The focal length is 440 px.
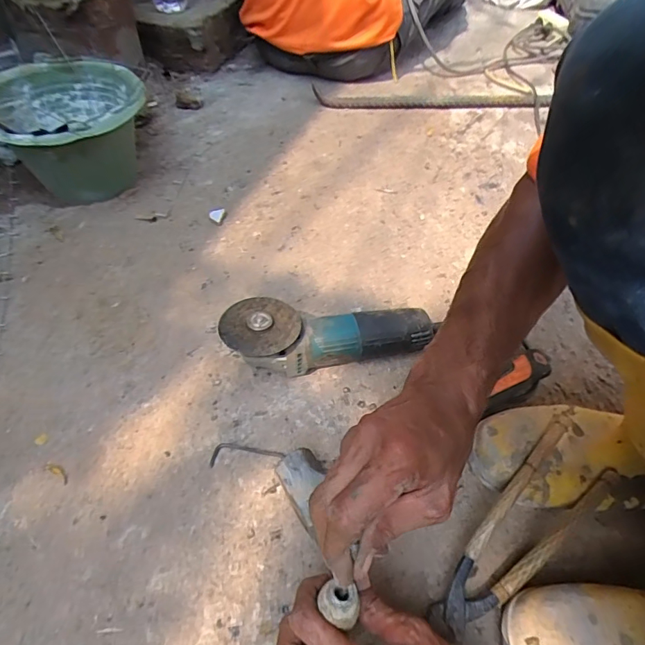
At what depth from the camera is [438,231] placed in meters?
0.779

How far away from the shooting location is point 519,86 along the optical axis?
3.864 feet

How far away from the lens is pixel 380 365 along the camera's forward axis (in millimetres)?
590

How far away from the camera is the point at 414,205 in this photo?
82.9 centimetres

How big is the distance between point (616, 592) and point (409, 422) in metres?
0.283

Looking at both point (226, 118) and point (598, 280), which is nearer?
point (598, 280)

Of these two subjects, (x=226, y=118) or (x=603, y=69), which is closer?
(x=603, y=69)

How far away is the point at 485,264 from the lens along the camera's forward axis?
0.373m

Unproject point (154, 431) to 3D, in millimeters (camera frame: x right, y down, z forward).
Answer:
(-201, 130, 523)

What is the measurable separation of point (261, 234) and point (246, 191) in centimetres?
13.2

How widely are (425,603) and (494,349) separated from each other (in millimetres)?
267

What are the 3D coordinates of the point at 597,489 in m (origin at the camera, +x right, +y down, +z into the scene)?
(0.272, 0.165, 0.433)

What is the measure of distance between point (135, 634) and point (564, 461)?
44.5 centimetres

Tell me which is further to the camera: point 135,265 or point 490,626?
point 135,265

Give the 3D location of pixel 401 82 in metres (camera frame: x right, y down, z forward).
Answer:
(0.224, -0.675, 1.233)

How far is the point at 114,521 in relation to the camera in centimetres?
45.7

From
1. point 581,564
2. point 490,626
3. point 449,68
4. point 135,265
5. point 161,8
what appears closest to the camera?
point 490,626

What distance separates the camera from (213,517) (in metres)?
0.461

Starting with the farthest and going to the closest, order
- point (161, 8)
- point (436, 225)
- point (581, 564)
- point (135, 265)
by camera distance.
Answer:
point (161, 8), point (436, 225), point (135, 265), point (581, 564)

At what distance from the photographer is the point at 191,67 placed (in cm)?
116.0

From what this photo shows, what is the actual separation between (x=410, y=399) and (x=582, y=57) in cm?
21.5

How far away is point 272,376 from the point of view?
0.575 metres

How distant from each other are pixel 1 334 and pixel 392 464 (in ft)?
2.008
